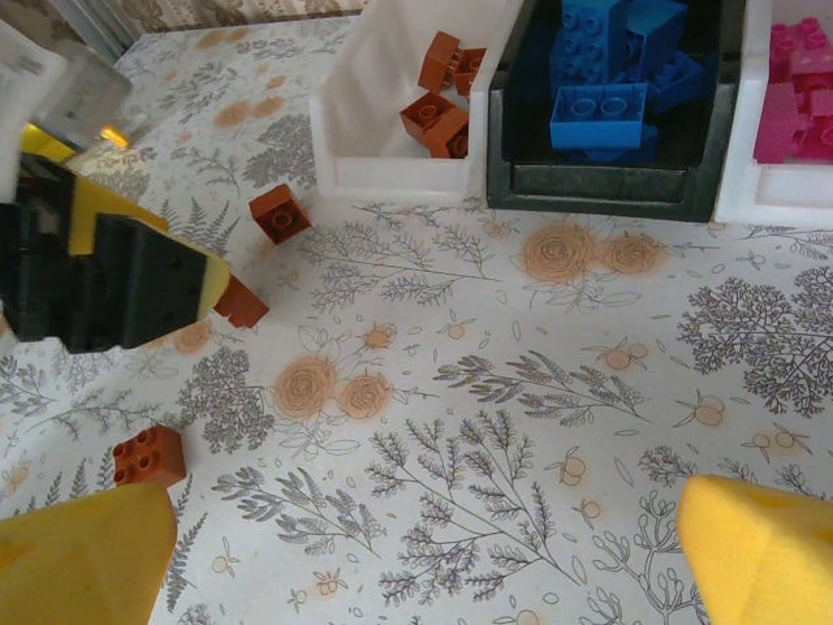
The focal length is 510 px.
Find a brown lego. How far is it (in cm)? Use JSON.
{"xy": [149, 456], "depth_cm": 28.7}
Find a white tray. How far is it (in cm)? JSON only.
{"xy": [368, 162], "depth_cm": 33.0}
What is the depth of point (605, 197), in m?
0.276
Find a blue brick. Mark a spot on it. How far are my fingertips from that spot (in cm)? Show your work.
Where the fingertips would meet: at (426, 505), depth ≈ 9.3 cm
Blue brick: at (594, 117), depth ≈ 28.1 cm
Forward = object depth - fingertip depth = 28.1 - 9.3 = 18.8 cm
Right of the fingertips ≈ 9.6 cm
Down from the fingertips ≈ -14.4 cm
Total distance = √(forward² + right² + down²) = √(18.8² + 9.6² + (-14.4)²) = 25.6 cm
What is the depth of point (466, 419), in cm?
26.8
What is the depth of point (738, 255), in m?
0.271
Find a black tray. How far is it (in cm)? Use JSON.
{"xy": [530, 176], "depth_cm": 28.7}
